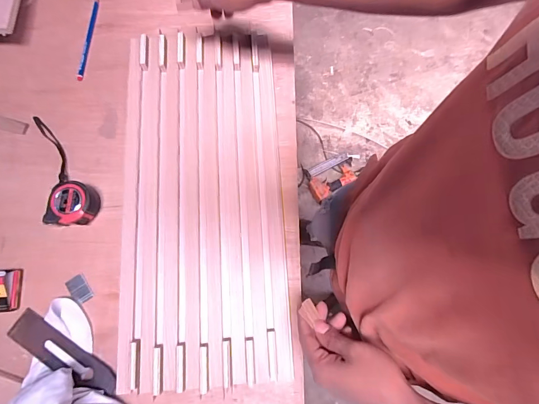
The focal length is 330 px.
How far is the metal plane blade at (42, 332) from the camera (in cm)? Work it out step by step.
Endpoints: (14, 323), (124, 402)
Real size ~ 19.5 cm
Apparent size = sqrt((124 - 14)**2 + (402 - 323)**2) = 135 px
Depth = focal length * real size / apparent size = 330 * 19.5 / 135 = 47.7 cm
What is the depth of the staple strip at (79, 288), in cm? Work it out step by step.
Endpoints: (72, 277), (86, 302)
Real size ~ 4.4 cm
Apparent size = sqrt((86 - 72)**2 + (302 - 277)**2) = 29 px
Depth = focal length * real size / apparent size = 330 * 4.4 / 29 = 50.1 cm
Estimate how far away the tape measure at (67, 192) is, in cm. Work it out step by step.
Endpoints: (38, 117), (48, 224)
Real size ~ 17.4 cm
Apparent size = sqrt((48 - 38)**2 + (224 - 117)**2) = 107 px
Depth = focal length * real size / apparent size = 330 * 17.4 / 107 = 53.7 cm
